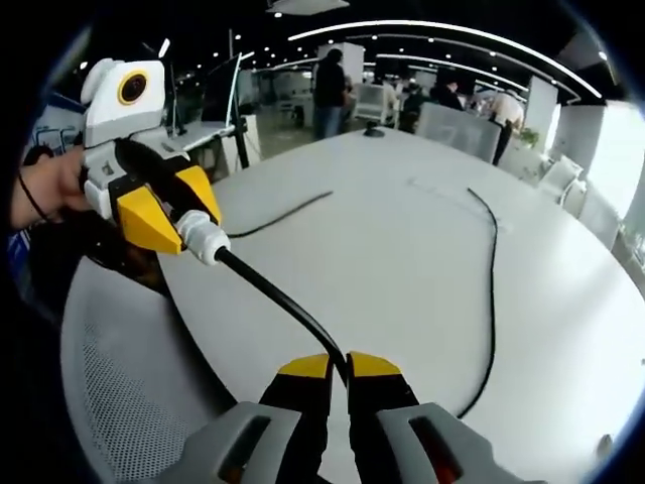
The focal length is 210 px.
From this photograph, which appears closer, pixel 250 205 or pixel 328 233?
pixel 328 233

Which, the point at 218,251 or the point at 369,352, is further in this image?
the point at 369,352

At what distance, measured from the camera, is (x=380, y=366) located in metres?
0.087

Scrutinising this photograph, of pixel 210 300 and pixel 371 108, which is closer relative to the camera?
pixel 210 300

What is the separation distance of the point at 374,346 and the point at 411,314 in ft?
0.226

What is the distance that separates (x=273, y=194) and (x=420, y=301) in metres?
0.398

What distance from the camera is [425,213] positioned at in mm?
428

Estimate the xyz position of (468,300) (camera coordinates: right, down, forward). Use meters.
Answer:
(0.205, 0.075, 0.268)

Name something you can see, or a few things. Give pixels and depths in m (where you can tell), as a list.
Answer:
- cable (277,296)
- gland (204,241): 0.087 m

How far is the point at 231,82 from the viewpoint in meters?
0.414

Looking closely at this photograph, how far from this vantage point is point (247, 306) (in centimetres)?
27.4

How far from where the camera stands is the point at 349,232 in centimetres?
38.2

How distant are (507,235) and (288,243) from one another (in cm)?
49.1

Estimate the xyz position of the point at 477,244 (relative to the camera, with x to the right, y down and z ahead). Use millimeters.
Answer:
(291, -13, 357)

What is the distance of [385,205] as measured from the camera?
44.9cm

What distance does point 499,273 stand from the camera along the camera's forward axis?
301 mm

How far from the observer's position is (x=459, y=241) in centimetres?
36.2

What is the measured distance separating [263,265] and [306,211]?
15.9 centimetres
